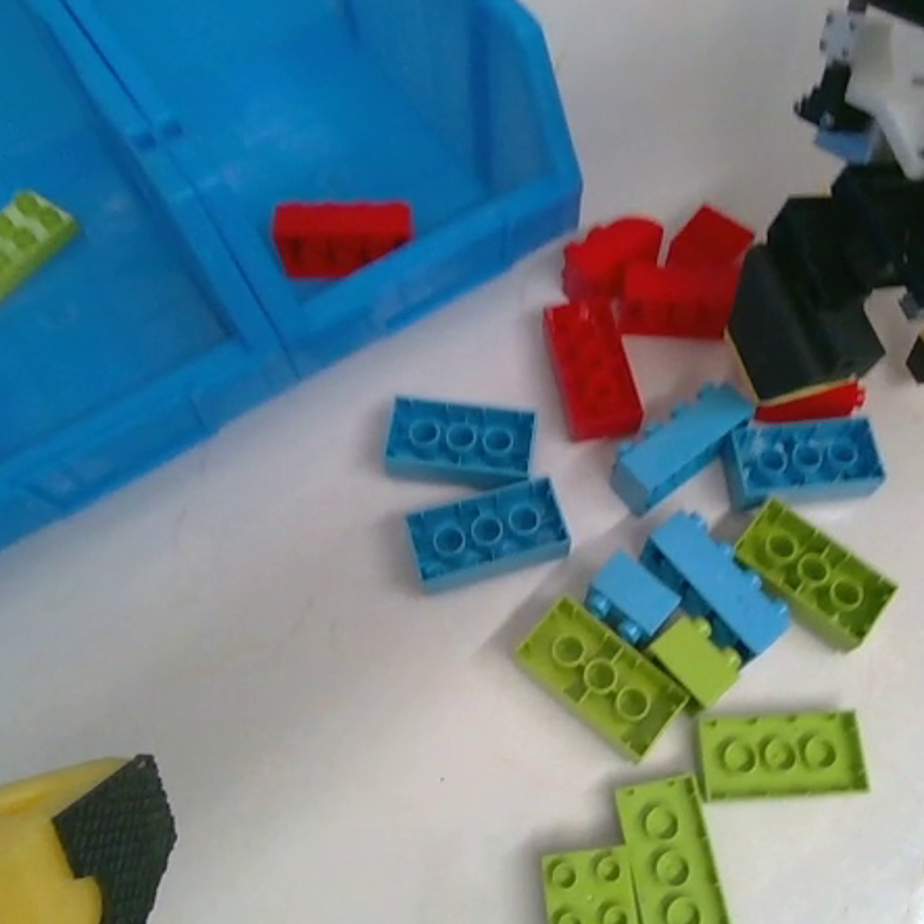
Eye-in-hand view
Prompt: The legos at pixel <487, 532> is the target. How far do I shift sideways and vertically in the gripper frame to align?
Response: 3.2 centimeters to the left and 9.4 centimeters down

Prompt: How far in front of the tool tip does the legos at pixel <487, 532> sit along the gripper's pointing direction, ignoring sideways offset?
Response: 23.8 centimeters

